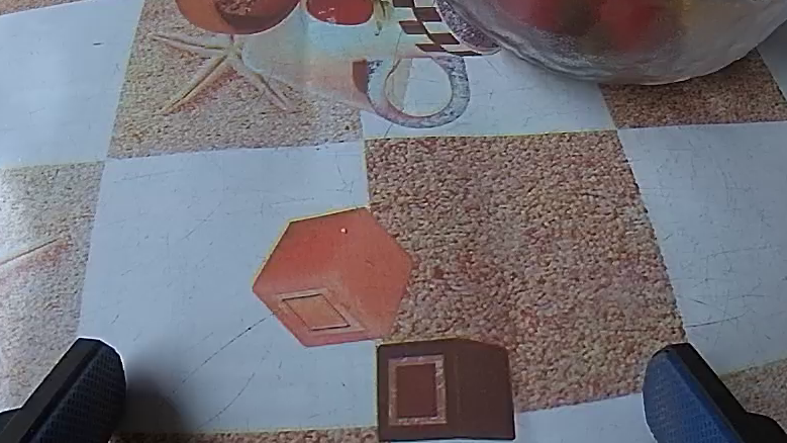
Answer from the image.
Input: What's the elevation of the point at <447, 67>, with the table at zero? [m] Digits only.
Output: 0.000
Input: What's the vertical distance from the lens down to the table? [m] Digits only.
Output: 0.116
